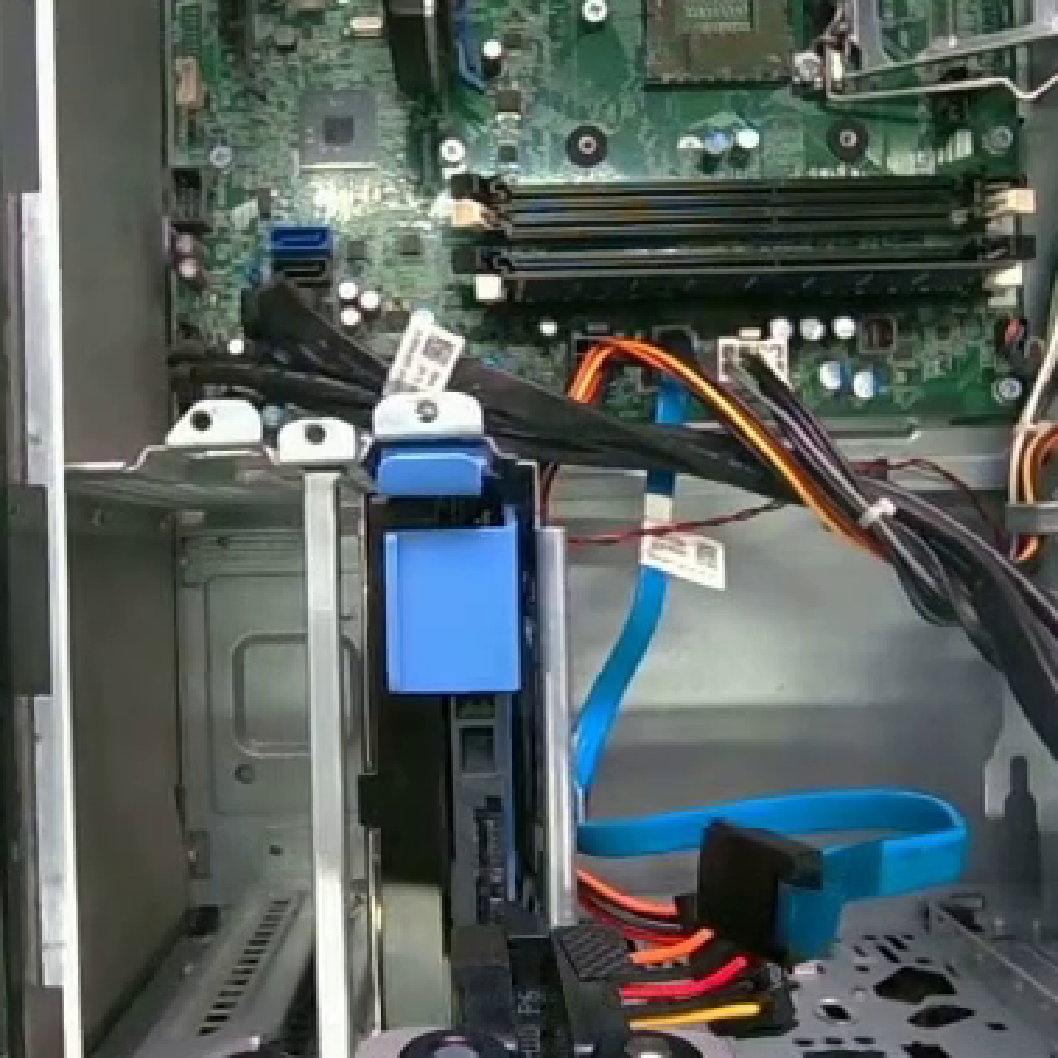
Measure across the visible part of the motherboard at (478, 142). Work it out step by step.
Actual size ≈ 24.3 cm
Endpoints: (172, 142), (1020, 142)
Apparent size = 1020 − 172 = 848 px
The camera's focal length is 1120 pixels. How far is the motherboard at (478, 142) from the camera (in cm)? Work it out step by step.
Distance from the camera = focal length × actual size ÷ apparent size = 1120 × 24.3 ÷ 848 = 32.1 cm
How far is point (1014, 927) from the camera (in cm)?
32.2
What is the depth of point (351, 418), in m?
0.265
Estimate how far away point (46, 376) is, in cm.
16.8
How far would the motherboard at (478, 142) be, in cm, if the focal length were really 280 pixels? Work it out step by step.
Distance from the camera = focal length × actual size ÷ apparent size = 280 × 24.3 ÷ 848 = 8.0 cm
